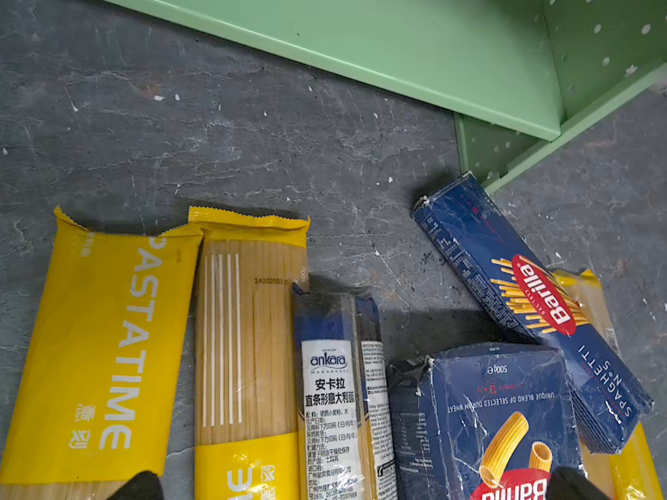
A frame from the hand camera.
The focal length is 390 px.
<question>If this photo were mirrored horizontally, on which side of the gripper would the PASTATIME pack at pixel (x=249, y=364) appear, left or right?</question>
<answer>Right.</answer>
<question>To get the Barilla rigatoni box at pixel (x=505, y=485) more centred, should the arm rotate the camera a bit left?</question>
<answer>No.</answer>
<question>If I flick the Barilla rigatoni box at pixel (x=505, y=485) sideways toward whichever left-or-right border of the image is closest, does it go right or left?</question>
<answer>Right.</answer>
